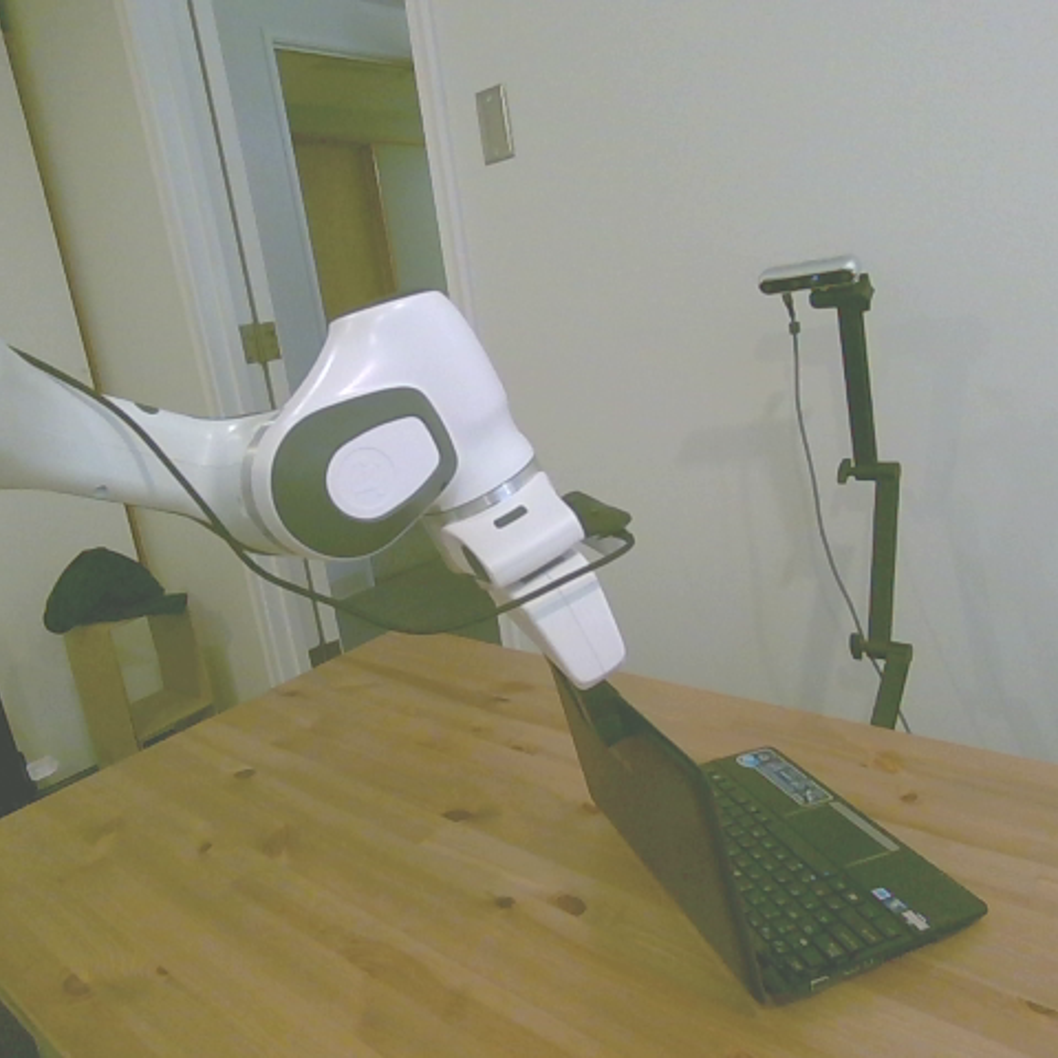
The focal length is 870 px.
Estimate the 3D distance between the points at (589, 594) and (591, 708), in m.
0.126
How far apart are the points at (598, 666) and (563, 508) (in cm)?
9.8
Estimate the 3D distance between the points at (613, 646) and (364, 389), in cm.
21.0
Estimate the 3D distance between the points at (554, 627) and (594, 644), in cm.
2.7
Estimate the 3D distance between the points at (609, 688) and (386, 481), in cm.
22.8
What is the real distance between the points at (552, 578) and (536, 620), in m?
0.026
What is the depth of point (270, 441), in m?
0.478
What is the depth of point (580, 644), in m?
0.515
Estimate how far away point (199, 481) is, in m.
0.546
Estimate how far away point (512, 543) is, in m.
0.511
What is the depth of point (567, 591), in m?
0.511
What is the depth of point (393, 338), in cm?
50.2
